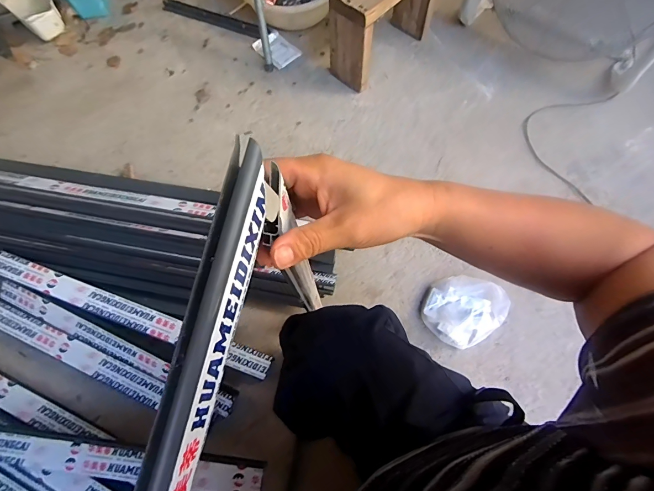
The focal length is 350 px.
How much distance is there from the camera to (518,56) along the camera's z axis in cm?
117.6

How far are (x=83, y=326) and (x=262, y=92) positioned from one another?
0.853 metres

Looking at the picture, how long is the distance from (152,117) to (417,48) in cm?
92.4

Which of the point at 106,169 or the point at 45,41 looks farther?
the point at 45,41

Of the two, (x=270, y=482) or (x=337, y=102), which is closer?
(x=270, y=482)

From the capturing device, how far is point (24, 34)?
1.256m

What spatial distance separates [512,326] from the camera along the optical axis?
88.5 cm

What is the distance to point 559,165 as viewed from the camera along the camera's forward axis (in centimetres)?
107.8

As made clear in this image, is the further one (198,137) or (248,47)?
(248,47)

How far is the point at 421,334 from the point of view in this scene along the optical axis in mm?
861

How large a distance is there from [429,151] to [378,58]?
385mm

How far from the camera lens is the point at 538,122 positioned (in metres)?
1.114

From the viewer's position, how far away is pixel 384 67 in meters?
1.173

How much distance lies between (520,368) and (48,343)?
1.136 meters

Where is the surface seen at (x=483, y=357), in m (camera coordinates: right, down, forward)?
(0.385, 0.276, 0.828)

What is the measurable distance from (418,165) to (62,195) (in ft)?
3.227

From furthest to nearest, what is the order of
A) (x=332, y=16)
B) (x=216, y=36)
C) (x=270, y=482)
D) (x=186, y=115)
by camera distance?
(x=216, y=36) > (x=186, y=115) > (x=332, y=16) > (x=270, y=482)

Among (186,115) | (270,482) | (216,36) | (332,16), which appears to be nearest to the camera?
(270,482)

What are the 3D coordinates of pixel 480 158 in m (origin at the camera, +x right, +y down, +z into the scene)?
(0.487, -0.272, 1.087)

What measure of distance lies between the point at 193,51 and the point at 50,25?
487 mm

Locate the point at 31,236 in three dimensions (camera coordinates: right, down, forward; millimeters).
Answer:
(-738, -21, 892)

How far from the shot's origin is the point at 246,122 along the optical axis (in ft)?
3.617

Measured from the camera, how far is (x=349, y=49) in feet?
3.413
